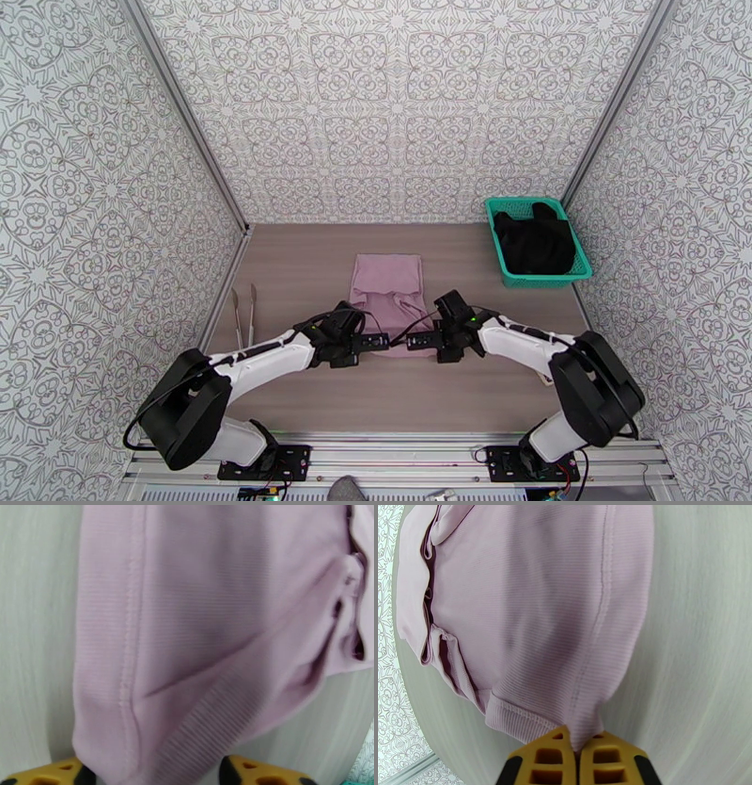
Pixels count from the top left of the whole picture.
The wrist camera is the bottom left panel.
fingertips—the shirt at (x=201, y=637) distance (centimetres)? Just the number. 6
